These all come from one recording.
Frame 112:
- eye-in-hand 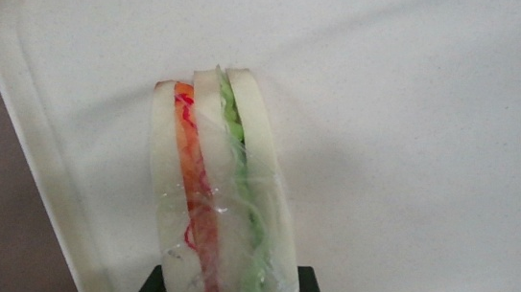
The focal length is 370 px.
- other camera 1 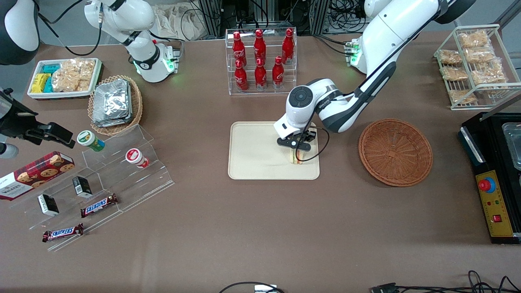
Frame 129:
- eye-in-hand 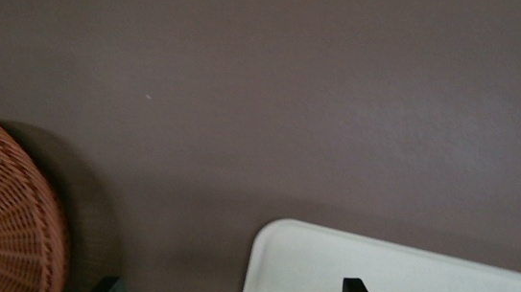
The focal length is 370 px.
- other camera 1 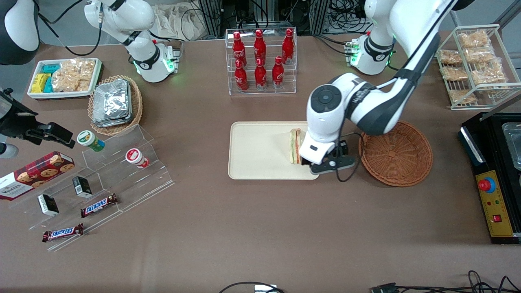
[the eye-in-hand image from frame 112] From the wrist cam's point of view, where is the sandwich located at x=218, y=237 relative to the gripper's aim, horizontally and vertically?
Left: 3 millimeters and up: 35 millimeters.

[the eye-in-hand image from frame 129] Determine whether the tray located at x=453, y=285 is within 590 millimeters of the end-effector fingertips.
Yep.

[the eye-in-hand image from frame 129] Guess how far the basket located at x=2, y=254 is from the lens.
381 millimeters.

